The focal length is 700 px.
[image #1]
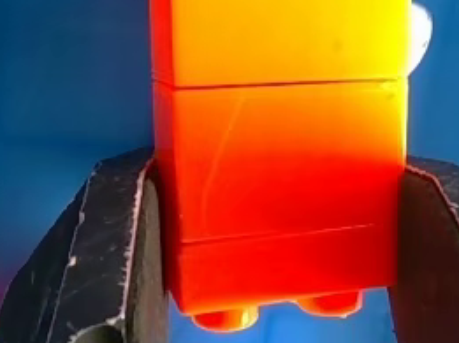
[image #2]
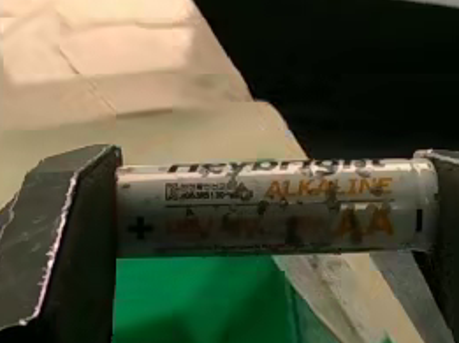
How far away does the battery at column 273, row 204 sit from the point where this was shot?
Around 10.5 cm.

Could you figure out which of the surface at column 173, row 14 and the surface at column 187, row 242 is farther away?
The surface at column 173, row 14 is deeper.

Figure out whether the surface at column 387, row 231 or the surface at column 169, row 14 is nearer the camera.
The surface at column 387, row 231 is the nearer one.

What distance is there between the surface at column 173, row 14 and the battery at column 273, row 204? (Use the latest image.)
Estimated: 27.4 cm.

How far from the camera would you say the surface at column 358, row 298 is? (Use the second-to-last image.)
Depth: 10.1 cm.

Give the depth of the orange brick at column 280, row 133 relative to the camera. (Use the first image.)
8.9 cm, roughly.

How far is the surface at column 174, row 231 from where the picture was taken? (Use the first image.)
I'd say 9.1 cm.

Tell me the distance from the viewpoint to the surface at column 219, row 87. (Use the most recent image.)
33.9 cm.

